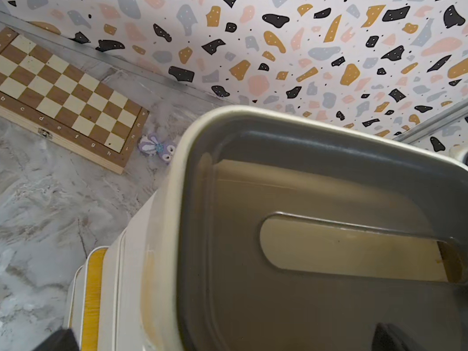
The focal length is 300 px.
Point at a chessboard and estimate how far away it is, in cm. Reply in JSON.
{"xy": [21, 81], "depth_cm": 43.5}
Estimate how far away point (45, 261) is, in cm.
39.6
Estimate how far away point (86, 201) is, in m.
0.450
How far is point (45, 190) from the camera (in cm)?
42.6
